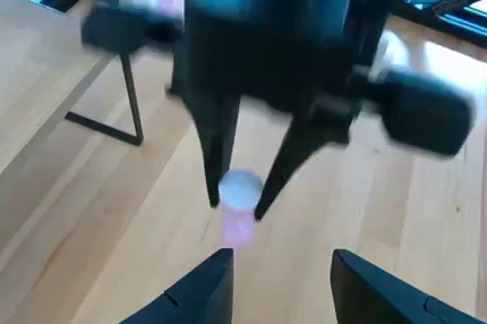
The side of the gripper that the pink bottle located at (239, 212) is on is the left.
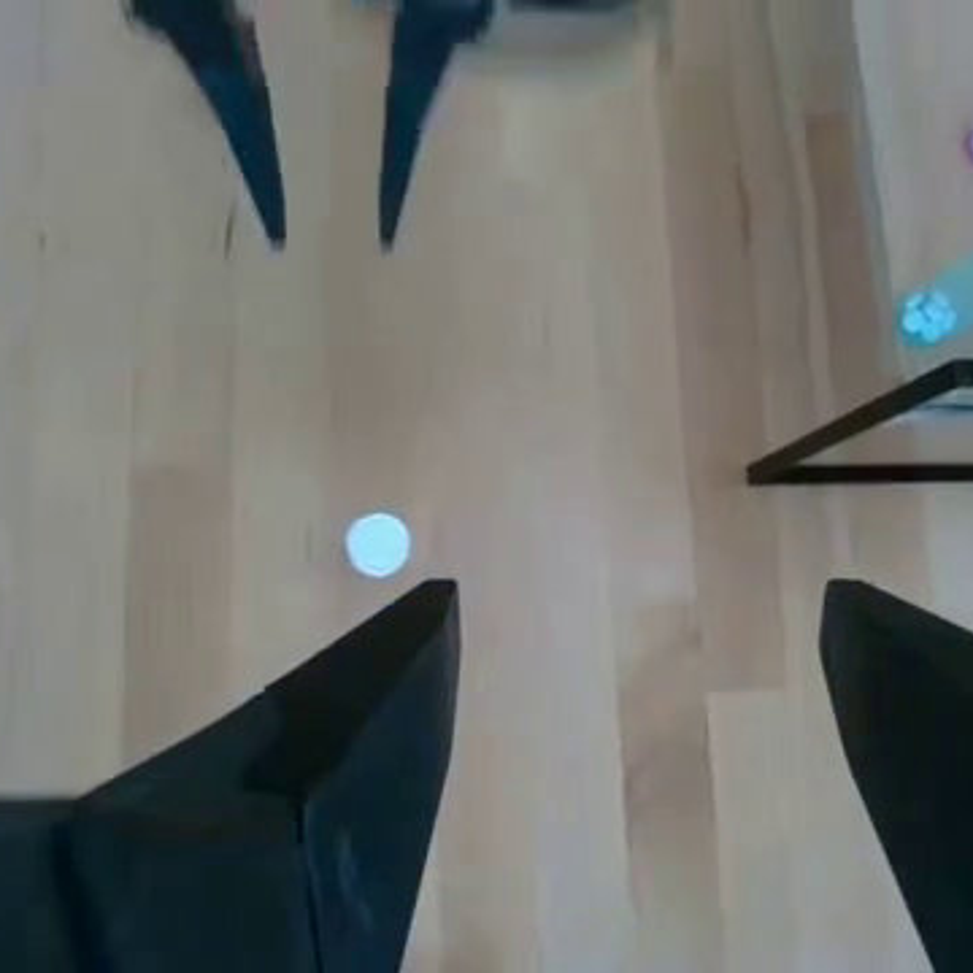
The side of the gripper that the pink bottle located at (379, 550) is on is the left.
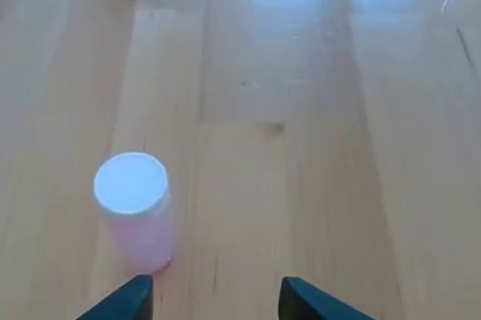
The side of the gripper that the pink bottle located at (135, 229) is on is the left.
